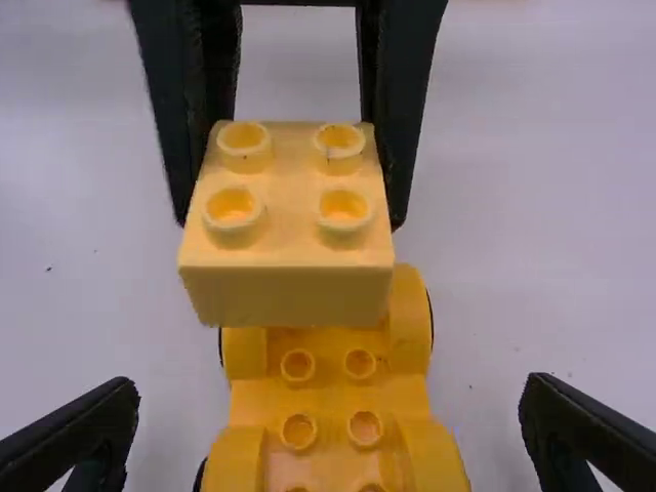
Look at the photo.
[request] Range to the spot at x=578, y=191?
[reply] 185 millimetres
[request] Along the viewing direction, how far away is the spot at x=44, y=301?
[reply] 143 millimetres
[request] Camera-to-chassis at x=330, y=395 range?
[reply] 102 millimetres
[request] Could you estimate how far the spot at x=428, y=394 is from the camera?
[reply] 125 millimetres
[request] Please estimate how far the spot at x=481, y=254 lies from the spot at x=320, y=132.
[reply] 109 millimetres
[request] whether the spot at x=320, y=132 is farther from the viewer than the spot at x=481, y=254
Write 1 for yes and 0 for no.
[reply] 0
